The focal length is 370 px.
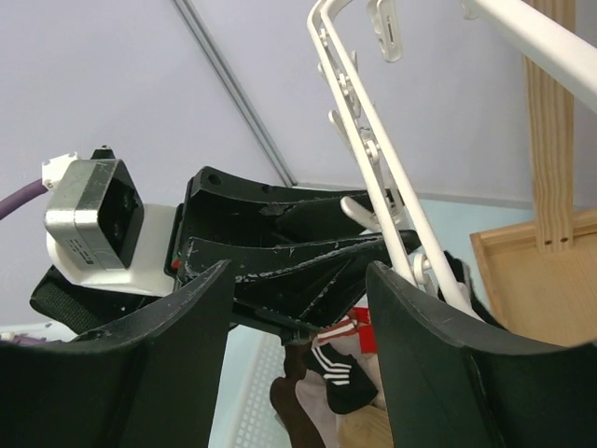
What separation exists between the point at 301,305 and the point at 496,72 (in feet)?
1.77

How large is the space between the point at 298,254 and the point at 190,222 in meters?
0.07

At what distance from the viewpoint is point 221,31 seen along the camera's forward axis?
85.4 centimetres

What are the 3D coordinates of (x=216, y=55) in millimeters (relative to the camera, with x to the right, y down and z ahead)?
(-215, -428, 909)

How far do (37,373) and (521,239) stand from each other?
2.248 feet

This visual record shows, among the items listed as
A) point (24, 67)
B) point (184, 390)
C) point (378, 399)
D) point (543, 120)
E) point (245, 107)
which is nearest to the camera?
point (184, 390)

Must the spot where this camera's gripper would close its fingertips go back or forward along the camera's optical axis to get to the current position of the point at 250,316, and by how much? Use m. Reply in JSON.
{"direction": "forward", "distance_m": 0.062}

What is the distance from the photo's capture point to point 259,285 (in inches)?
7.62

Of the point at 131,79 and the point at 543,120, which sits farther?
the point at 131,79

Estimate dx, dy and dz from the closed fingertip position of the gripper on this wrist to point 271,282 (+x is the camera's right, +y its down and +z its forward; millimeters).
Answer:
(-15, 13, 48)

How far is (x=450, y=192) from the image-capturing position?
0.80 meters

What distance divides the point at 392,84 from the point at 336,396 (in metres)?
0.55

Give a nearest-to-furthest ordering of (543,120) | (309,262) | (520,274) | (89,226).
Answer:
1. (89,226)
2. (309,262)
3. (543,120)
4. (520,274)

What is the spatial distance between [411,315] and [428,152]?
0.73 meters

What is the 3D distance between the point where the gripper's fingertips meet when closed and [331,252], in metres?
0.05

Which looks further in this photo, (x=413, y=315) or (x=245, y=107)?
(x=245, y=107)

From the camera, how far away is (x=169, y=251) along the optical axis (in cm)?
20.9

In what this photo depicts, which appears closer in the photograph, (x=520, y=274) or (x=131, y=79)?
(x=520, y=274)

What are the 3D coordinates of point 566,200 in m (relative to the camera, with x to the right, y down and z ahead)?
(0.378, -0.038, 0.517)

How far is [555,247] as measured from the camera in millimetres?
580

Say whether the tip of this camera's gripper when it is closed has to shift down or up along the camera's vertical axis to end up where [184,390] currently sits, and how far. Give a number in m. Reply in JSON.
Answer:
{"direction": "down", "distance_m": 0.023}

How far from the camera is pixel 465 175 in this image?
0.74 m

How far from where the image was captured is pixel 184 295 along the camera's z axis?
10.3 cm

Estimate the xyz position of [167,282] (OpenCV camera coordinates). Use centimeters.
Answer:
(-7.6, 3.1, 20.4)

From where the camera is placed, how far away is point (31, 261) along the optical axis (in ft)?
2.31

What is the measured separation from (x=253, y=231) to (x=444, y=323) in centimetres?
15.9

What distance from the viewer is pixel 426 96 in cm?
66.1
